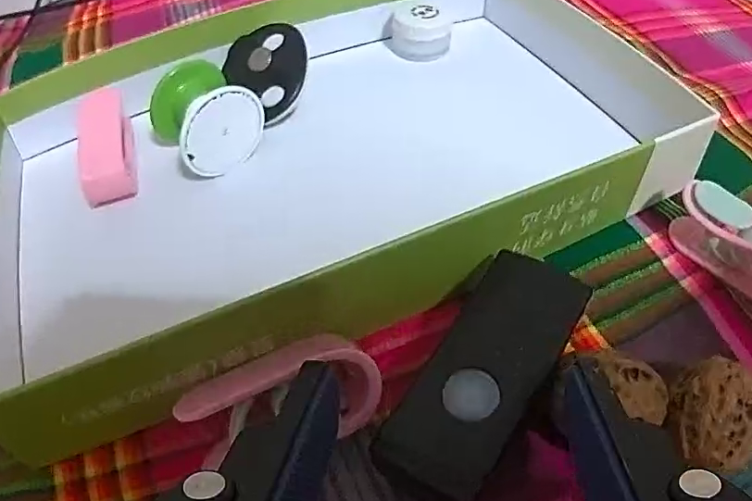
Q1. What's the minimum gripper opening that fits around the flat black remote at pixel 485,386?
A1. 2.4 cm.

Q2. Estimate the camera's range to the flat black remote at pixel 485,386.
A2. 12.5 cm.

